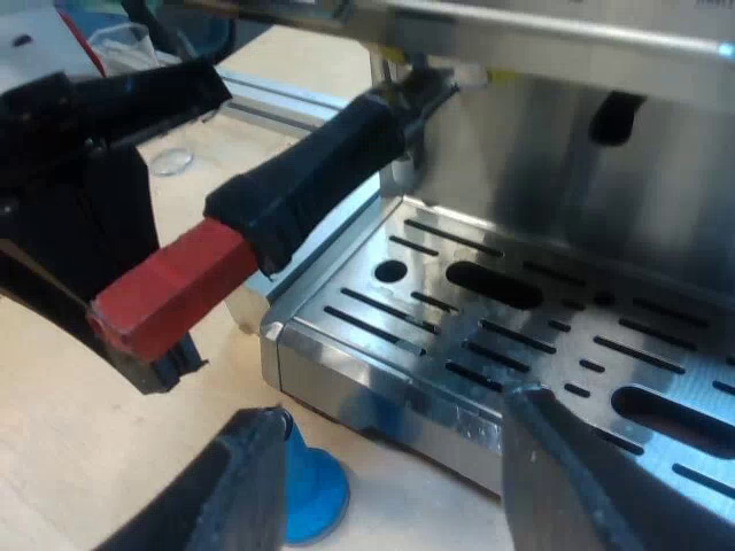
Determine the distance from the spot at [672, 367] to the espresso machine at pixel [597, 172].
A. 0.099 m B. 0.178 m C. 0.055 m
A
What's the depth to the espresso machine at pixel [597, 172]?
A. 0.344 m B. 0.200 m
A
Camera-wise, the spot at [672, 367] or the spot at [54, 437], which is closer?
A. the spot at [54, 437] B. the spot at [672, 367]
B
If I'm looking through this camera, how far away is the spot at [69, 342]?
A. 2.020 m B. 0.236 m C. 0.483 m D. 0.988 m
C
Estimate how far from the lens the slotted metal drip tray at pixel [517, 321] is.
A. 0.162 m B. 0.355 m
B
